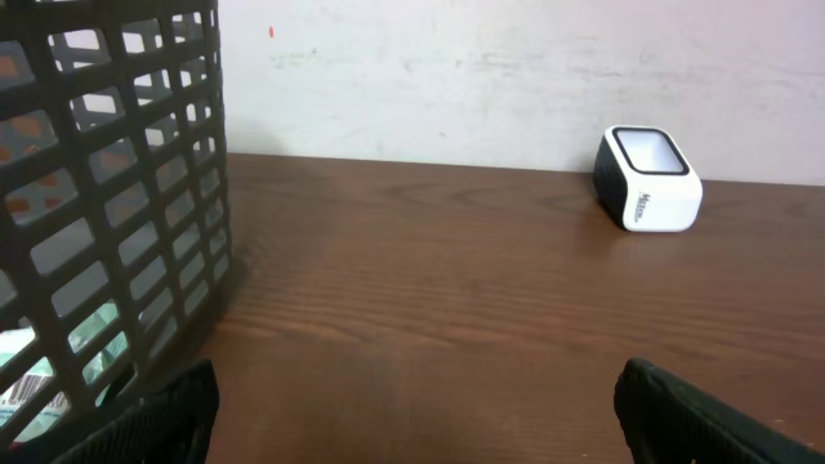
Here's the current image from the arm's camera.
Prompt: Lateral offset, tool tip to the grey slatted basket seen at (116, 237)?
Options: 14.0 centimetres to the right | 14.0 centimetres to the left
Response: 14.0 centimetres to the left

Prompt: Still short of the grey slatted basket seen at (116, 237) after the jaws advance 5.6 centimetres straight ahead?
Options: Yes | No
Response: Yes

